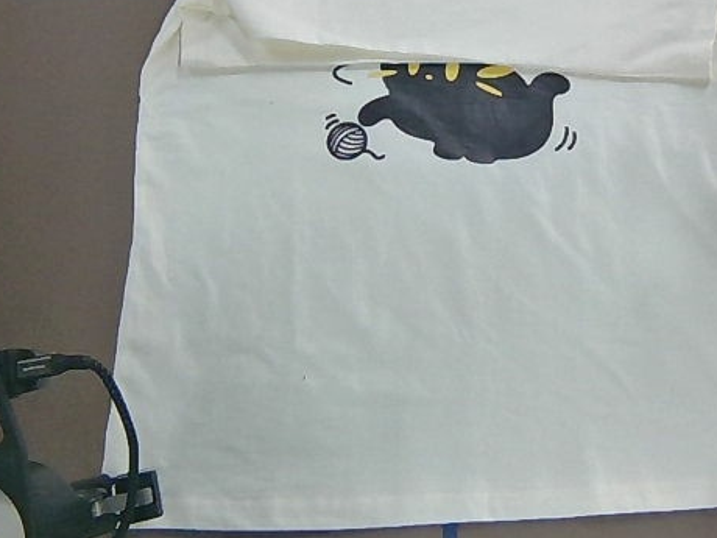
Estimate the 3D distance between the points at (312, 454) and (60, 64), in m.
0.366
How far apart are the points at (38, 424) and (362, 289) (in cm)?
24.5
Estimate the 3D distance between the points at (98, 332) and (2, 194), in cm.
13.5
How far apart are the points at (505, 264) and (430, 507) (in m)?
0.180
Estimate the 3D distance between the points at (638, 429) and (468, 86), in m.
0.288
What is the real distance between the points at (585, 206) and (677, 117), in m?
0.104
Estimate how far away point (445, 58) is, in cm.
86.7
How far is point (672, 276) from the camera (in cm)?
81.3
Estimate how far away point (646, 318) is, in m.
0.799
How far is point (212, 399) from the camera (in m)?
0.778
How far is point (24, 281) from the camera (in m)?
0.808
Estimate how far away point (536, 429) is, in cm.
77.0
